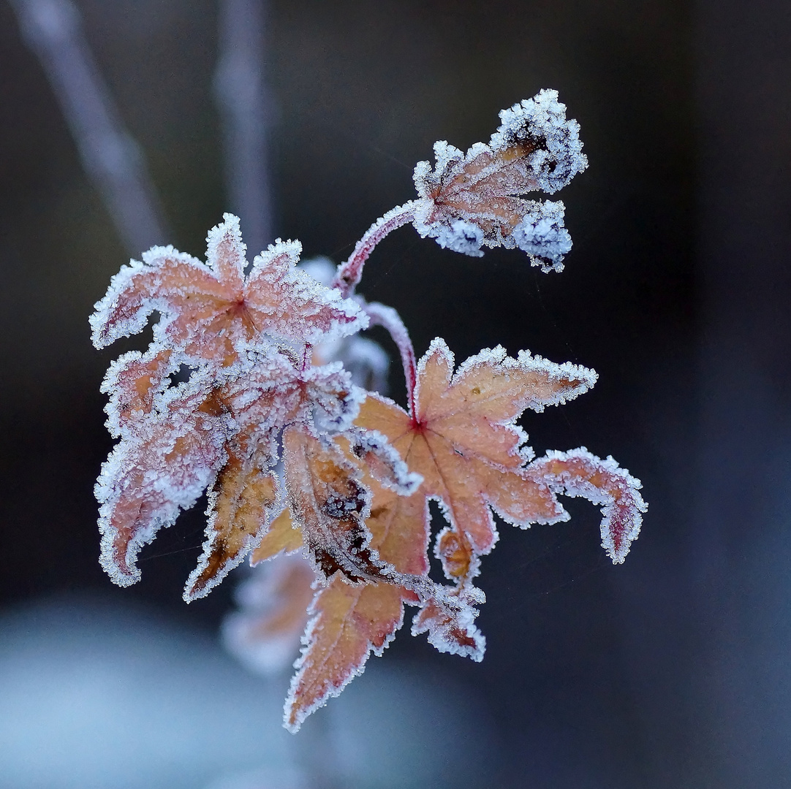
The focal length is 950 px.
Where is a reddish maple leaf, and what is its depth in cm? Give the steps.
Pixel: (492, 467)
Opposite edges: (480, 652), (482, 351)
Apparent size = √((482 - 480)² + (652 - 351)²) = 301 px
Physical size ≈ 4.2 cm
Distance = focal length × physical size / apparent size = 950 × 4.2 / 301 = 13.3 cm
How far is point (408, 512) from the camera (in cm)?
13.5
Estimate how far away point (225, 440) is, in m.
0.122
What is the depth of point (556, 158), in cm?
12.0
